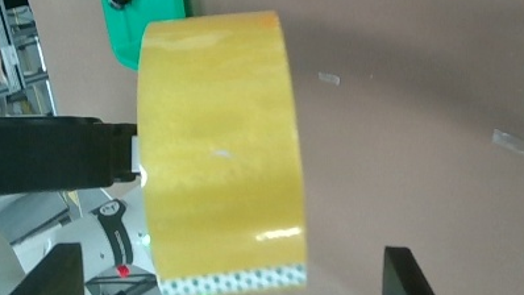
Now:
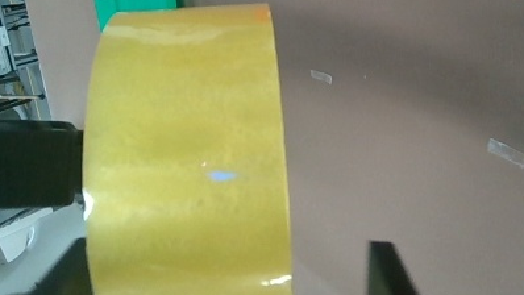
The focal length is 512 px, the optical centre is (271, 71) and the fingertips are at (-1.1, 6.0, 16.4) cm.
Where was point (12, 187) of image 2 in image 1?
[64, 172]
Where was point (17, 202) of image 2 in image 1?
[69, 184]
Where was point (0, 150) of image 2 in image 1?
[52, 141]
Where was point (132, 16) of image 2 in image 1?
[163, 24]
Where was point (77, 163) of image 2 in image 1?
[116, 150]
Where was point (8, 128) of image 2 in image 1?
[52, 123]
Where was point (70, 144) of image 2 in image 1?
[108, 135]
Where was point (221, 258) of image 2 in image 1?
[249, 215]
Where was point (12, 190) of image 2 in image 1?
[64, 174]
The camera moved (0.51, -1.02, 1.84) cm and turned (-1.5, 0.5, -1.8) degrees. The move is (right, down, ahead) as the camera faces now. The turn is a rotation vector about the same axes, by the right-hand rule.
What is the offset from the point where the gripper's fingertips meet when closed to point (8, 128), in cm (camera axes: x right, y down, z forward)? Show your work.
Same point in image 1: (52, 123)
Lens distortion: small
Corrected for the turn = (52, 123) rotated by (1.5, -0.5, 1.8) degrees = (46, 103)
Parallax in x = 46 - 8 = 38 px
Pixels from centre = 46 - 271 = -225 px
Depth = (focal length · move right - pixels from centre · move ahead) / parallax = (512 · 0.51 - (-225) · 1.84) / 38 = (261.12 - (-414)) / 38 = 675.12 / 38 = 17.8 cm
Right of the camera ≈ -9.3 cm
Down from the camera ≈ 2.0 cm
From the fingertips = (right, down, depth) - fingertips = (-9.3, 2.0, 17.8) - (-1.1, 6.0, 16.4) = (-8.2, -4.0, 1.4) cm
Between the fingers? no
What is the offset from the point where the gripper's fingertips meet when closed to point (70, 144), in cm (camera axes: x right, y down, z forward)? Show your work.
Same point in image 1: (108, 135)
Lens distortion: small
Corrected for the turn = (108, 135) rotated by (1.5, -0.5, 1.8) degrees = (102, 116)
Parallax in x = 102 - 70 = 32 px
Pixels from centre = 102 - 271 = -169 px
Depth = (focal length · move right - pixels from centre · move ahead) / parallax = (512 · 0.51 - (-169) · 1.84) / 32 = (261.12 - (-310.96)) / 32 = 572.08 / 32 = 17.9 cm
Right of the camera = (x - centre x) · depth / focal length = (70 - 271) · 17.9 / 512 = -7.0 cm
Down from the camera = (y - centre y) · depth / focal length = (144 - 71) · 17.9 / 512 = 2.6 cm
From the fingertips = (right, down, depth) - fingertips = (-7.0, 2.6, 17.9) - (-1.1, 6.0, 16.4) = (-5.9, -3.4, 1.5) cm
Between the fingers? no
